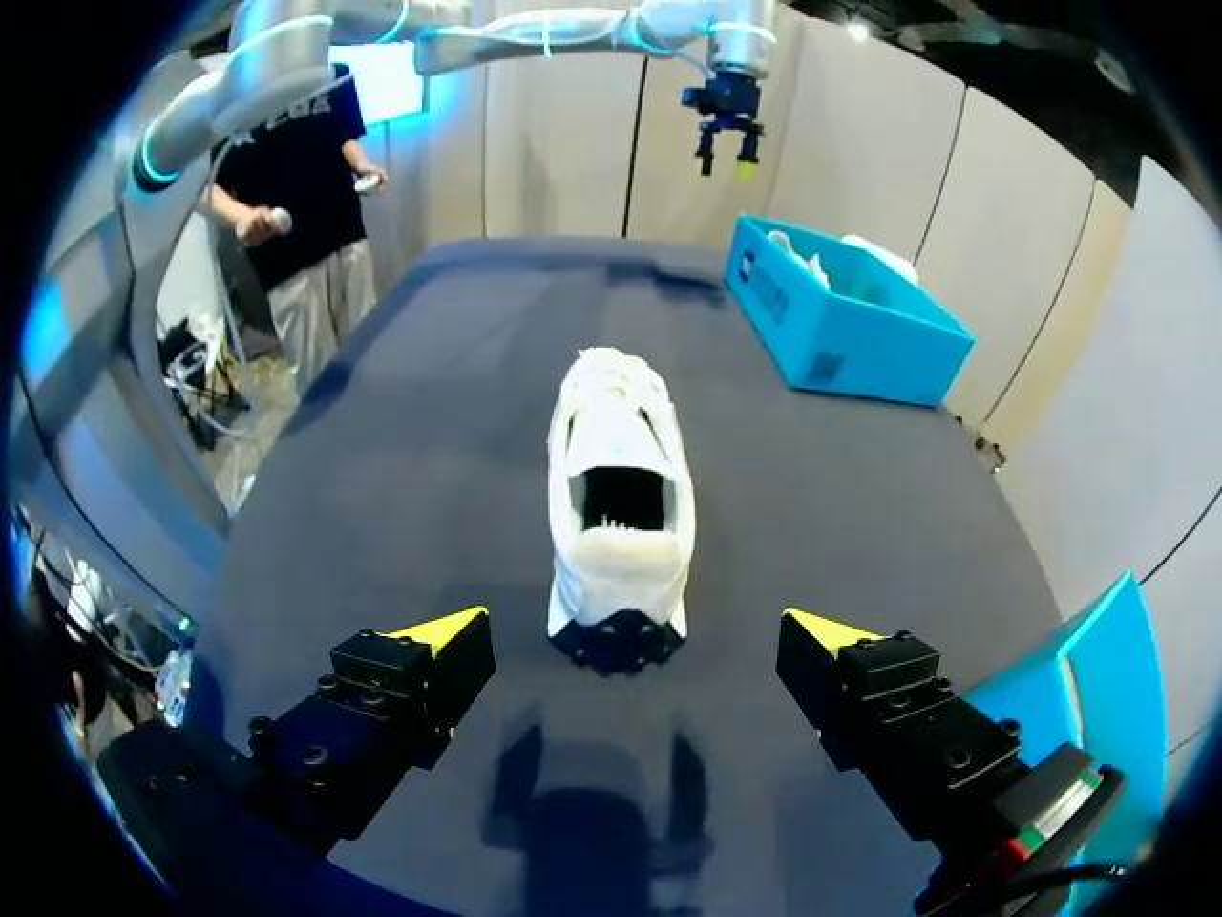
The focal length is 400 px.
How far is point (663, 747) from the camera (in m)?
0.21
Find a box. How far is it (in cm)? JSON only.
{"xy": [871, 335], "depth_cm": 42.1}
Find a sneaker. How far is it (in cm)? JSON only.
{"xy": [621, 453], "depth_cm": 23.4}
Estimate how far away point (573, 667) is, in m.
0.24
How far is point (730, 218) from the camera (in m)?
1.57
